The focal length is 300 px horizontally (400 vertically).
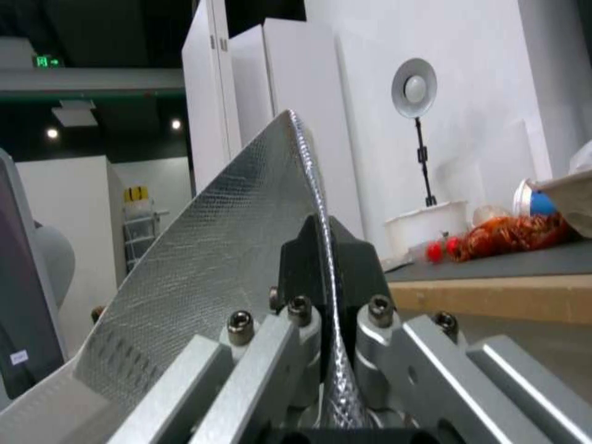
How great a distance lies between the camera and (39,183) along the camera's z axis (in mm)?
2712

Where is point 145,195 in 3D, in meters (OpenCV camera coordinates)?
(-1.883, -0.259, 3.691)

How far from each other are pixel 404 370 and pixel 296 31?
1670 millimetres

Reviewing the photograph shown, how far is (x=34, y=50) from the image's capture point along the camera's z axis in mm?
3349

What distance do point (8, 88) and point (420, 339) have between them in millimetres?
4529

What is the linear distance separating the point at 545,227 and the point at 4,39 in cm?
470.4

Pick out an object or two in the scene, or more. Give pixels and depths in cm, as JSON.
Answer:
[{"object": "green sign", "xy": [41, 61], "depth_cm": 330.7}]

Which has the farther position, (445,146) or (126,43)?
(126,43)

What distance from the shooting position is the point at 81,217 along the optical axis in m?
2.800

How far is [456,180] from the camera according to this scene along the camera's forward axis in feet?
3.432

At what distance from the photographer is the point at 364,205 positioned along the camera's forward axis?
1564 mm

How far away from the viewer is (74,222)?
9.095 feet

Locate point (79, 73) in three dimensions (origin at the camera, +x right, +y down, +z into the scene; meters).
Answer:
(-2.530, -1.310, 3.431)

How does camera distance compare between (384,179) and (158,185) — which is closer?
(384,179)

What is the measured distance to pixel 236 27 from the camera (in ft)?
13.122

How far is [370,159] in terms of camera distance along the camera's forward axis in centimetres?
148.7

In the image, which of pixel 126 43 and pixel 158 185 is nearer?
pixel 126 43

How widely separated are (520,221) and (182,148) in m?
5.636
